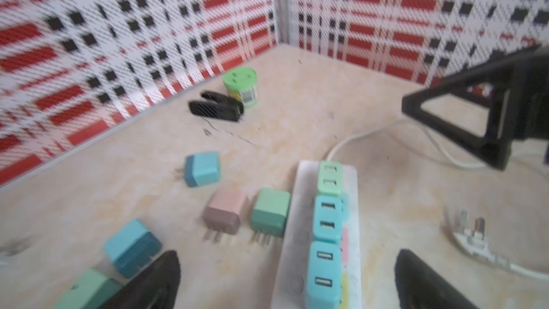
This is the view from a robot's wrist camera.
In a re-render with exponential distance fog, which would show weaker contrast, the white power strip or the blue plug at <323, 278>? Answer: the white power strip
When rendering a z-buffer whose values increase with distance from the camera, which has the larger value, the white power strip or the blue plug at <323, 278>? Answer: the white power strip
